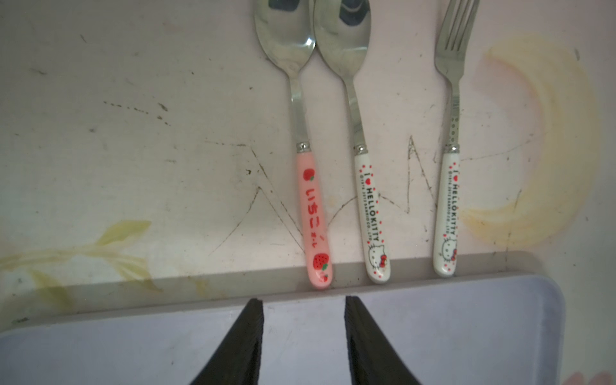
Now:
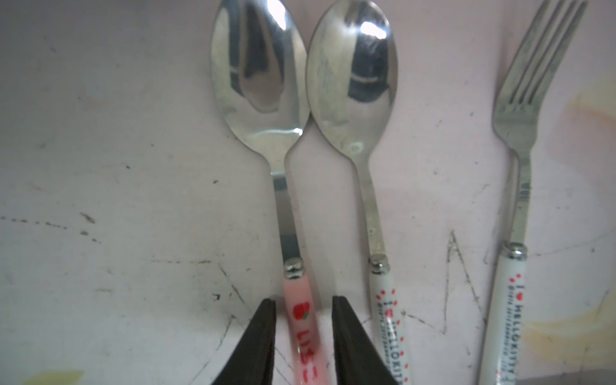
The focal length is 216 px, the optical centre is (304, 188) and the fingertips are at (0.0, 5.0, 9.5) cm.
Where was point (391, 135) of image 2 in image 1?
[368, 64]
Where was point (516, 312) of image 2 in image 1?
[453, 189]
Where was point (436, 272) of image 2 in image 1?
[401, 166]
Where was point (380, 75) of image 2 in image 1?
[361, 4]
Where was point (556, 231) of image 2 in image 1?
[481, 141]
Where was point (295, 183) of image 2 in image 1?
[304, 93]
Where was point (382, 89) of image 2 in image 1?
[362, 16]
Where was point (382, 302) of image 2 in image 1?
[363, 174]
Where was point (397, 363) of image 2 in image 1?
[374, 219]
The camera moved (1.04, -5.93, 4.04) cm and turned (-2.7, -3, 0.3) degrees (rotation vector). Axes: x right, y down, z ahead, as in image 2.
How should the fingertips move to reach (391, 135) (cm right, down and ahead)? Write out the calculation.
Same point in image 1: (368, 64)
Lens distortion: small, but non-square pixels can throw off triangulation
Depth by eye ≈ 9.2 cm
Right of the camera ≈ 3.7 cm
Down from the camera ≈ -2.1 cm
From the fingertips = (right, down, depth) - fingertips = (3.7, -2.1, 9.2) - (0.0, 5.0, 9.5) = (3.7, -7.1, -0.3) cm
Between the fingers? no
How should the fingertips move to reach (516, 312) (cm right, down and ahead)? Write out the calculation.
Same point in image 1: (453, 189)
Lens distortion: small
With the camera's turn undone = (453, 189) rotated by (2.7, 3, -0.3) degrees = (470, 178)
Shift in y = 178 - 312 = -134 px
Pixels from centre = 178 - 188 = -10 px
Depth = (focal length * move down - pixels from centre * move ahead) / shift = (216 * (-5.93) - (-10) * 4.04) / (-134) = (-1280.88 - (-40.4)) / (-134) = -1240.48 / (-134) = 9.3 cm
Right of the camera ≈ 9.1 cm
Down from the camera ≈ 5.0 cm
From the fingertips = (right, down, depth) - fingertips = (9.1, 5.0, 9.3) - (0.0, 5.0, 9.5) = (9.1, 0.0, -0.2) cm
Between the fingers? no
